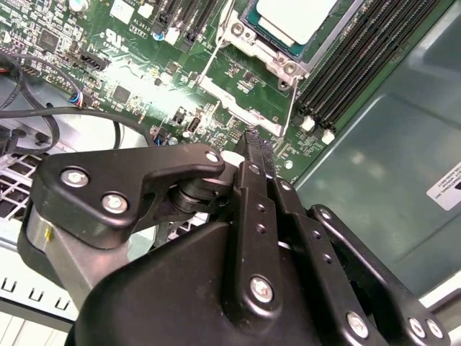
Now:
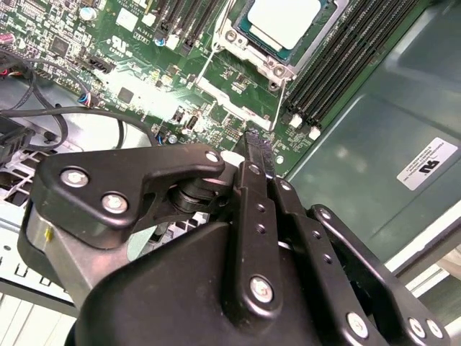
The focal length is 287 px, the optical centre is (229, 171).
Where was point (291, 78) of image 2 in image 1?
[303, 77]
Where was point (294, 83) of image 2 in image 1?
[307, 82]
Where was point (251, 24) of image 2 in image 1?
[260, 16]
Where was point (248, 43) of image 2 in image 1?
[256, 37]
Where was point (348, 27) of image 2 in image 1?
[368, 20]
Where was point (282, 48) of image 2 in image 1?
[294, 43]
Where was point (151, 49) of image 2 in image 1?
[149, 44]
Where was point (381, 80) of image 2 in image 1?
[404, 79]
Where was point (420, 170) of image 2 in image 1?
[456, 187]
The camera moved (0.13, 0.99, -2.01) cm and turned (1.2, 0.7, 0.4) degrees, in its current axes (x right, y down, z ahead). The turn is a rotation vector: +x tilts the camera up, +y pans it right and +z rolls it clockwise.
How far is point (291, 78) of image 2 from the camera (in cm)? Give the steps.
Same point in image 1: (303, 77)
Lens distortion: small
Without the rotation = (303, 77) rotated by (-1.2, -0.7, -0.4) degrees = (298, 83)
Shift in x = 298 - 291 = 7 px, too small to triangulate
Depth by eye ≈ 23.4 cm
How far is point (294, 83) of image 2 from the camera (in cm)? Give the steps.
Same point in image 1: (307, 82)
Lens distortion: small
Without the rotation = (307, 82) rotated by (-1.2, -0.7, -0.4) degrees = (302, 88)
Shift in x = 302 - 294 = 8 px, too small to triangulate
Depth by eye ≈ 23.7 cm
